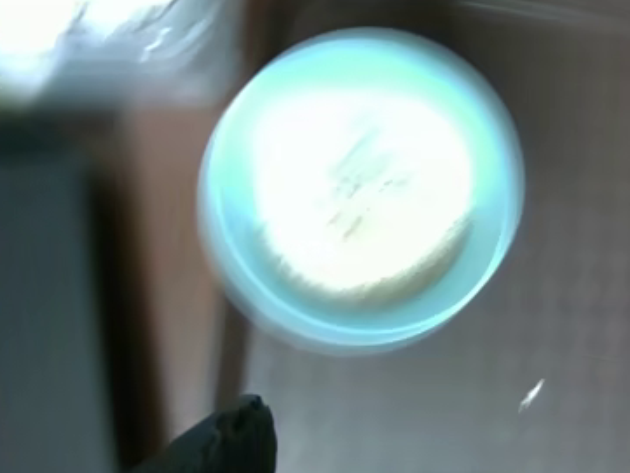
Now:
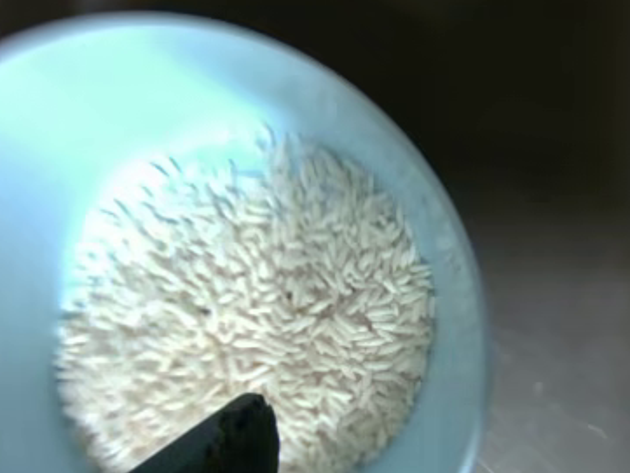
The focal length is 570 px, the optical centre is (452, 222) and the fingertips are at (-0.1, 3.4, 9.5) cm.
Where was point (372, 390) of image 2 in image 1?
[437, 249]
